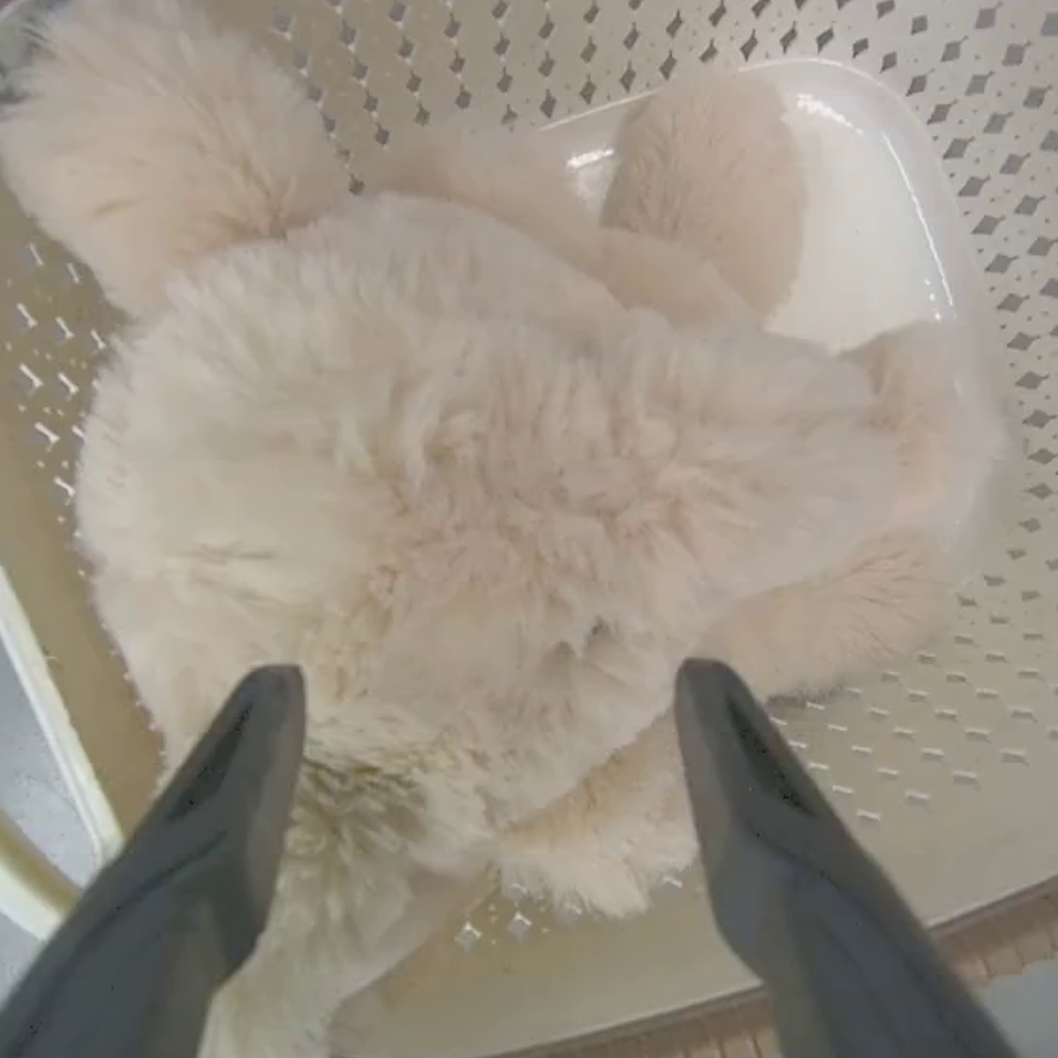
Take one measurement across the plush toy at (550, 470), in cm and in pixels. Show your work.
Real size ~ 16.5 cm
Edges: (92, 565), (953, 387)
Apparent size = sqrt((953 - 92)**2 + (565 - 387)**2) = 879 px
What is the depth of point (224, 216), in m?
0.141
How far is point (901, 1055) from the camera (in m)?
0.061
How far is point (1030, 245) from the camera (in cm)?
26.5
